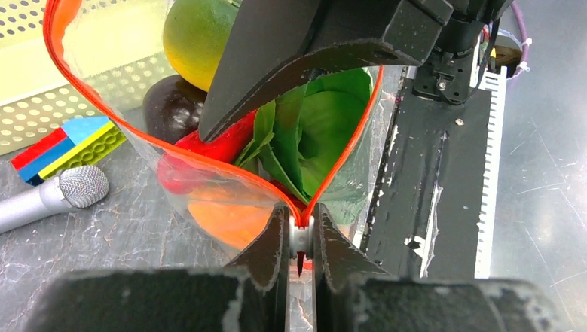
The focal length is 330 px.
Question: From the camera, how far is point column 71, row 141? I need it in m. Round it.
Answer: 0.39 metres

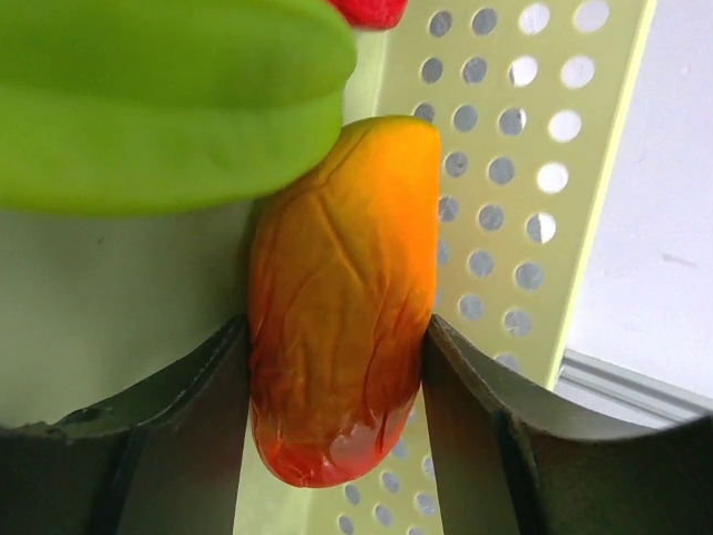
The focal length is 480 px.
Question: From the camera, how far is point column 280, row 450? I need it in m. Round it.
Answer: 0.13 metres

